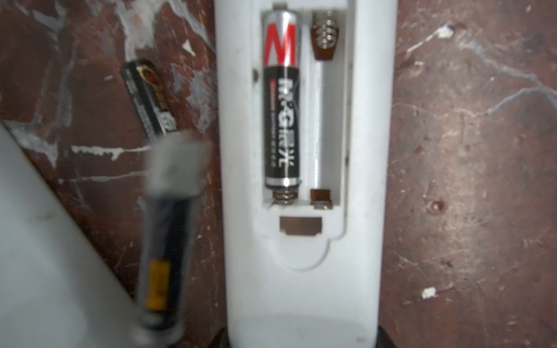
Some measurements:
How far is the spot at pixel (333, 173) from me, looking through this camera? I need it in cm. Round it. 7 centimeters
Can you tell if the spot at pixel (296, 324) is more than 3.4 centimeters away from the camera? Yep
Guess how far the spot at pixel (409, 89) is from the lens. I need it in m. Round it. 0.08 meters
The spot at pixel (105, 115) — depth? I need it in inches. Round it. 4 inches
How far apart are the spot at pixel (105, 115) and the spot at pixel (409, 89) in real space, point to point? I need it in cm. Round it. 10 centimeters
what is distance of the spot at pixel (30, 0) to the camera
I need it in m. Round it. 0.10 meters
